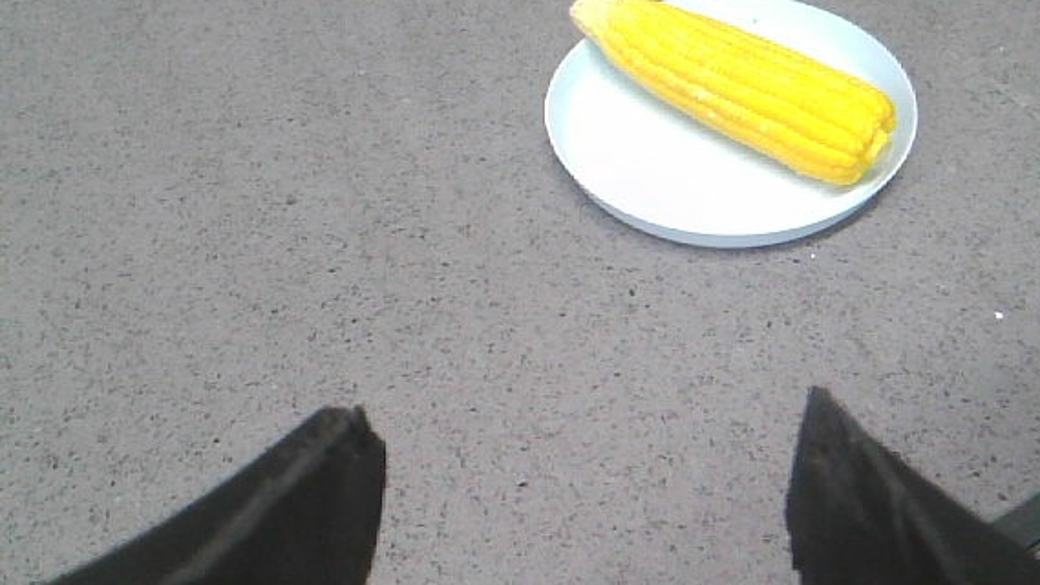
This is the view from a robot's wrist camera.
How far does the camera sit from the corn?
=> about 42.4 centimetres
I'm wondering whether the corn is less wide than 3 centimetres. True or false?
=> false
